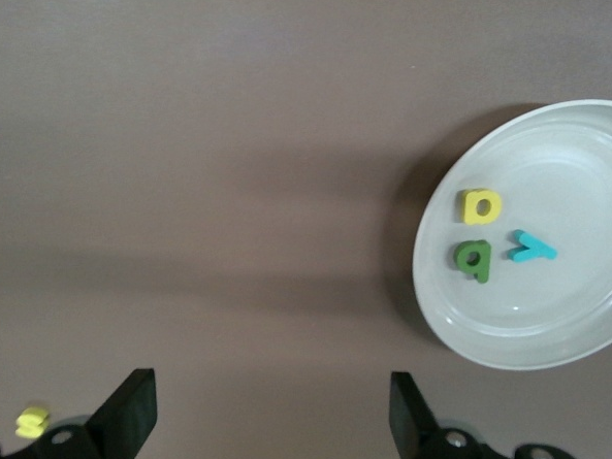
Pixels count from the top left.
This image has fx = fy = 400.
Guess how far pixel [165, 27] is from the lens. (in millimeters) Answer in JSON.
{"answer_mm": 238}
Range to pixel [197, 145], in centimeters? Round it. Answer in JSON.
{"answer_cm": 26}
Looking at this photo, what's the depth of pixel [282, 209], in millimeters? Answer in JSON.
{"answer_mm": 279}
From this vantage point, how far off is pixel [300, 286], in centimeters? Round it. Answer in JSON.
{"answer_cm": 30}
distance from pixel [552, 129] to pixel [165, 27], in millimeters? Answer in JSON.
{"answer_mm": 252}
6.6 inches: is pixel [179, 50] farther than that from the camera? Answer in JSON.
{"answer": true}
